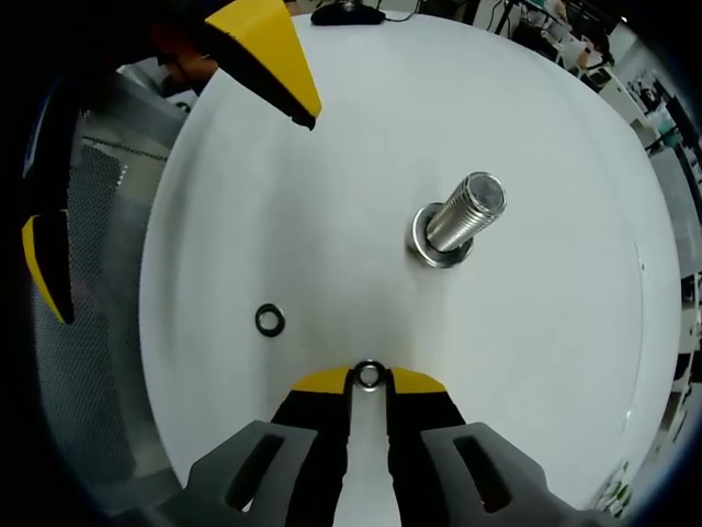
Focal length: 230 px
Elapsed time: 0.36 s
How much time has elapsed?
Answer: The elapsed time is 0.36 s.
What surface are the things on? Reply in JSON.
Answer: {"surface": "white round tabletop"}
What's the depth to the washer at (370, 374) (m)?
Answer: 0.12 meters.
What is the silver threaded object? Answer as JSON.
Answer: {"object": "bolt"}
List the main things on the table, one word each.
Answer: Bolt, rings, gripper
